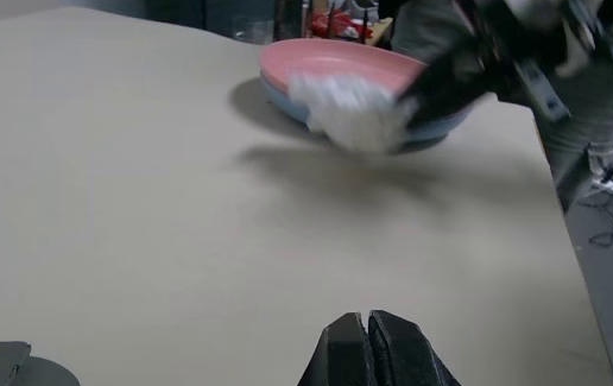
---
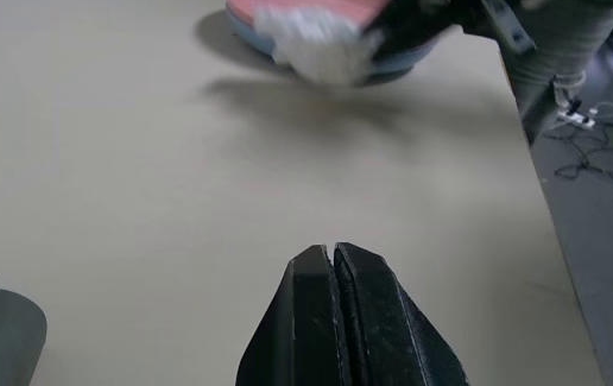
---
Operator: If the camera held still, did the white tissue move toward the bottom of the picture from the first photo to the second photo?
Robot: no
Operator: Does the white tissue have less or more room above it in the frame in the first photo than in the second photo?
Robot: more
